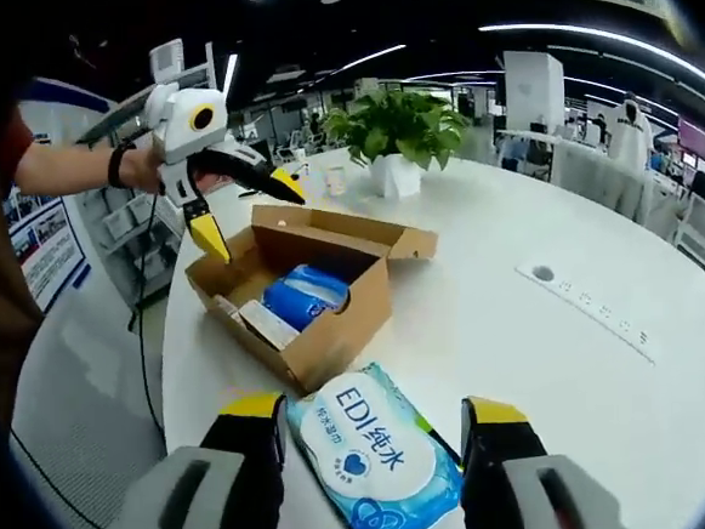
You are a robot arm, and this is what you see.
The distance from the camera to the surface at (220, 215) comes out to 886 mm.
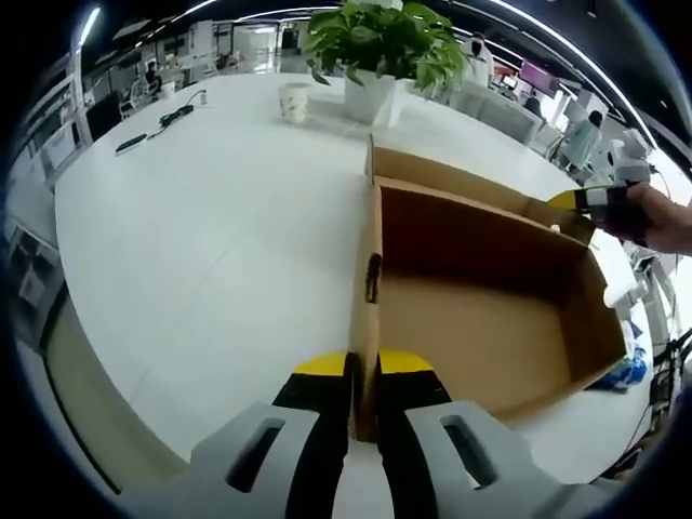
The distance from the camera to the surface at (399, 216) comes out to 175 mm.
